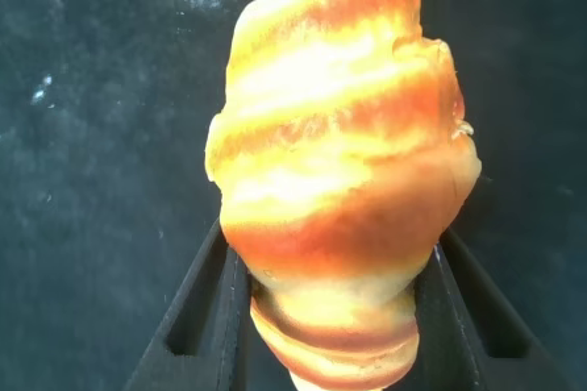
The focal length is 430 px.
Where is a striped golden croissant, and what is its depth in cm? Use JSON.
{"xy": [345, 165], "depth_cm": 8.6}
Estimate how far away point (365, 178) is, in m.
0.086
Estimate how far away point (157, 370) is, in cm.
7.6
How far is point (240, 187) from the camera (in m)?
0.097
